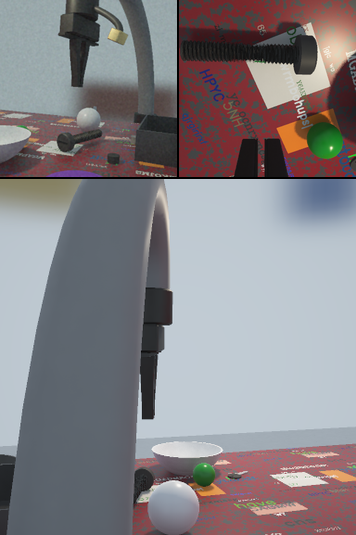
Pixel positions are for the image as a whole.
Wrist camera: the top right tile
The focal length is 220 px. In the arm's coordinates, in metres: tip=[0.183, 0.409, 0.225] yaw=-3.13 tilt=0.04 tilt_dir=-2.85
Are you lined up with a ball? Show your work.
Ball: at (324, 140)
Where the gripper would land: (256, 62)
Error right in the image ≈ 0.071 m
Error up in the image ≈ -0.076 m
Image right, in the arm's axes = (cos(yaw), sin(yaw)) = (cos(-3.13), sin(-3.13)) = (-1.000, -0.012)
Image up, in the arm's axes = (-sin(yaw), cos(yaw)) = (0.012, -1.000)
Move = error right × image right + error up × image up = 0.071 × (-1.000, -0.012) + (-0.076) × (0.012, -1.000) = (-0.072, 0.075) m
Goal = tip + move = (0.183, 0.409) + (-0.072, 0.075) = (0.111, 0.484) m
Length of the move = √((-0.072)² + 0.075²) = 0.104 m
Lined up (within 0.02 m)? 0.104 ≥ 0.02, so no
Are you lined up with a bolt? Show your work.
Bolt: at (275, 53)
Where the gripper would land: (256, 62)
Error right in the image ≈ 0.017 m
Error up in the image ≈ 0.019 m
Image right, in the arm's axes = (cos(yaw), sin(yaw)) = (cos(-3.13), sin(-3.13)) = (-1.000, -0.012)
Image up, in the arm's axes = (-sin(yaw), cos(yaw)) = (0.012, -1.000)
Move = error right × image right + error up × image up = 0.017 × (-1.000, -0.012) + 0.019 × (0.012, -1.000) = (-0.017, -0.019) m
Goal = tip + move = (0.183, 0.409) + (-0.017, -0.019) = (0.166, 0.390) m
Length of the move = √((-0.017)² + (-0.019)²) = 0.025 m
Lined up (within 0.02 m)? 0.025 ≥ 0.02, so no
